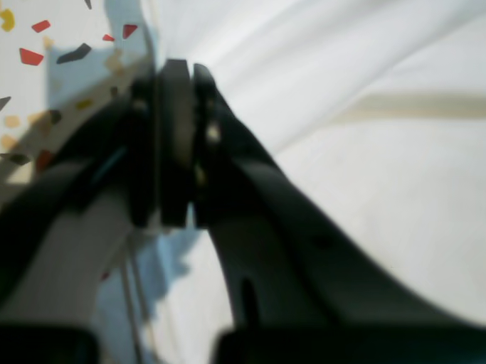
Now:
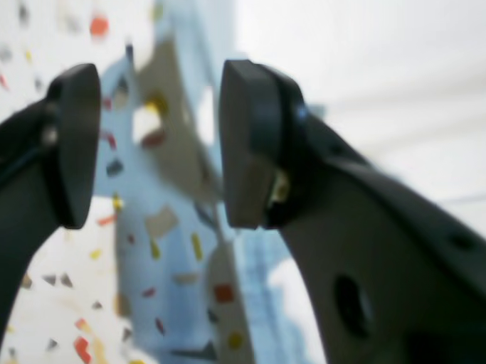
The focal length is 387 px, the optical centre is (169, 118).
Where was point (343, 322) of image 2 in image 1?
on the gripper
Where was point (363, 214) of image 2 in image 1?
on the gripper
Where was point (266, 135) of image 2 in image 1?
moved
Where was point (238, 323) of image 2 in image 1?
out of view
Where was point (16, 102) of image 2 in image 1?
out of view
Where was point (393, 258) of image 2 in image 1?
on the gripper
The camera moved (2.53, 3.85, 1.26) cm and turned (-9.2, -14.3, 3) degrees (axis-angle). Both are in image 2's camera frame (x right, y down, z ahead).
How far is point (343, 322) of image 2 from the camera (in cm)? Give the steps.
Match in image 1: it moves with the camera, so can't triangulate
Estimated depth ≈ 7.4 cm
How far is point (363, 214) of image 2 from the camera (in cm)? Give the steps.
Match in image 1: it moves with the camera, so can't triangulate
Estimated depth ≈ 6.7 cm
